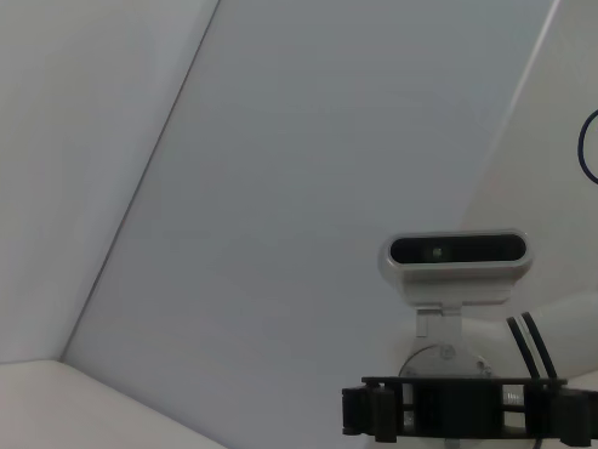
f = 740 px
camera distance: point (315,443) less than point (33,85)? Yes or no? No
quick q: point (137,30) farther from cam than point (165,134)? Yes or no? No
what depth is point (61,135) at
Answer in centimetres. 73.1
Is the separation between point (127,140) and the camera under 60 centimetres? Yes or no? No
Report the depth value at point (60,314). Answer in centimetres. 88.2
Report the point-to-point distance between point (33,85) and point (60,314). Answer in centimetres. 32.4
